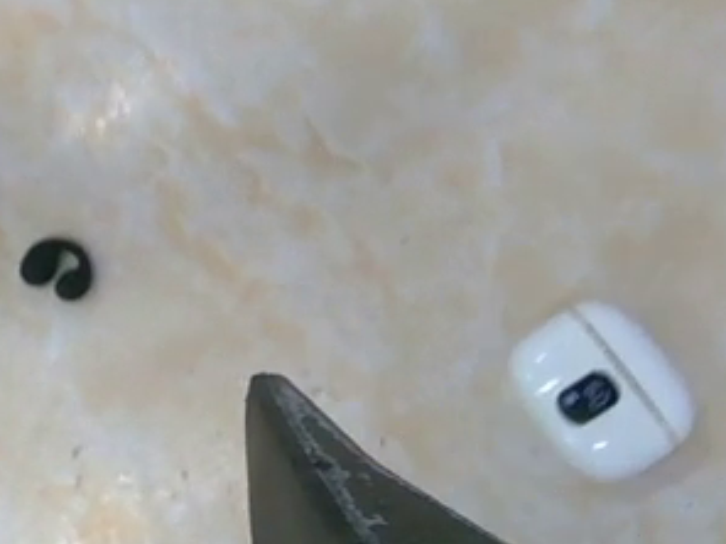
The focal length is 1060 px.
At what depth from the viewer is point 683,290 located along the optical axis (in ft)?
1.239

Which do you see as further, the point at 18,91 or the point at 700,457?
the point at 18,91

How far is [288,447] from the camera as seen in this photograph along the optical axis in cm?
11.5

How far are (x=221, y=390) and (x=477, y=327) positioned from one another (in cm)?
9.1

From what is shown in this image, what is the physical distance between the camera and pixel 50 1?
0.410 m

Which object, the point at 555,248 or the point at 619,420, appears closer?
the point at 619,420

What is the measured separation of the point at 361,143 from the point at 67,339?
0.426ft

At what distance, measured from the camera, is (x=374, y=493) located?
103 millimetres

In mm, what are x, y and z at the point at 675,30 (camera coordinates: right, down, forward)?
(106, -84, 396)

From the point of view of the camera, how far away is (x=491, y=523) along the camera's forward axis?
365 millimetres

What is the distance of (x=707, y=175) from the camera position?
385mm

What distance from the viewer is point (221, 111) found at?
0.397 meters

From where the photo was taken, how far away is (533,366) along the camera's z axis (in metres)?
0.355

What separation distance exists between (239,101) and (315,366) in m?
0.104

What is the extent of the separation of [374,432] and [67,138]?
0.525 feet

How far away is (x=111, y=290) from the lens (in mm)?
386

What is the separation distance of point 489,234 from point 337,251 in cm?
5.2

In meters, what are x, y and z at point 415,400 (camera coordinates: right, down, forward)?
(0.016, 0.044, 0.374)

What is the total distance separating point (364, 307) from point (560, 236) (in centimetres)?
7.1

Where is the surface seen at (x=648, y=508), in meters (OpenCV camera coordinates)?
(0.088, 0.075, 0.365)
